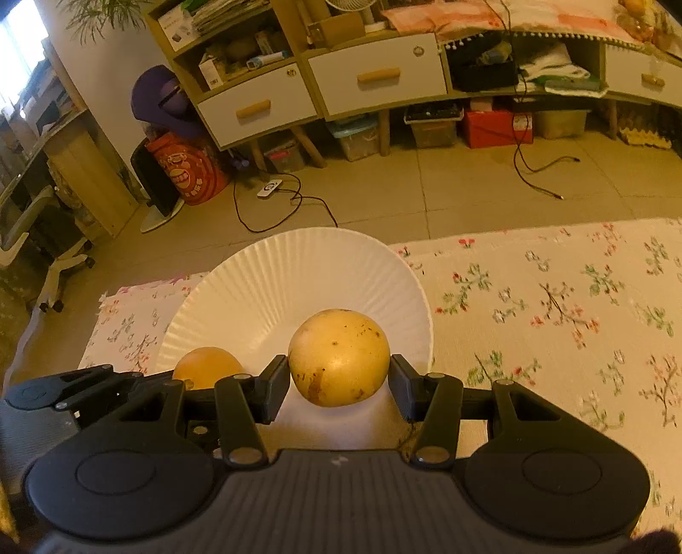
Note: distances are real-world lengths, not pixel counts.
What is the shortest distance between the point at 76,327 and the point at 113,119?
101.8 centimetres

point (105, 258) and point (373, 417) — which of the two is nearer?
point (373, 417)

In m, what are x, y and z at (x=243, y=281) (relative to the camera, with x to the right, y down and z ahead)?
(-0.082, -0.007, 0.267)

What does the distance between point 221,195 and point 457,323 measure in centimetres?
119.0

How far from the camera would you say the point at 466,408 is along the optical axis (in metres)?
0.086

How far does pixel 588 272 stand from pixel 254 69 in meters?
0.986

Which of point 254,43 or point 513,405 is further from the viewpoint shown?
point 254,43

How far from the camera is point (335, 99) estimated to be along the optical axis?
81.2 centimetres

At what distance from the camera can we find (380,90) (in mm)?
772

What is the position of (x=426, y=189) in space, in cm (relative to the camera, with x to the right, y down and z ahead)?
(24.3, -27.5, 82.3)

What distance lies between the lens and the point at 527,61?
0.626 metres

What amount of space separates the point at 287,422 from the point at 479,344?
140mm

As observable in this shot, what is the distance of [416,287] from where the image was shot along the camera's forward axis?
196mm

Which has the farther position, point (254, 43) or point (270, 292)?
point (254, 43)

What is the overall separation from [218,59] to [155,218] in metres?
0.820

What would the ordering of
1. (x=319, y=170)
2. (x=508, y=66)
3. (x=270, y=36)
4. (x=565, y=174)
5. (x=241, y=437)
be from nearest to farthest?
(x=241, y=437) < (x=508, y=66) < (x=565, y=174) < (x=270, y=36) < (x=319, y=170)

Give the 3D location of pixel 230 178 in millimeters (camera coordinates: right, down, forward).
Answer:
(-453, -465, 1222)

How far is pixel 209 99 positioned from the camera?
2.673ft

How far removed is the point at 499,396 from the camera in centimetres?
7.8

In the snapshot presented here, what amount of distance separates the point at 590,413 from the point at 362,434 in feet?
0.475

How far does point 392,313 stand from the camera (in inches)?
8.00

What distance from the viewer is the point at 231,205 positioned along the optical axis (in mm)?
1100

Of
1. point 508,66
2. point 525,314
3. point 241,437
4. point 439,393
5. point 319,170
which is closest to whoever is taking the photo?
point 241,437
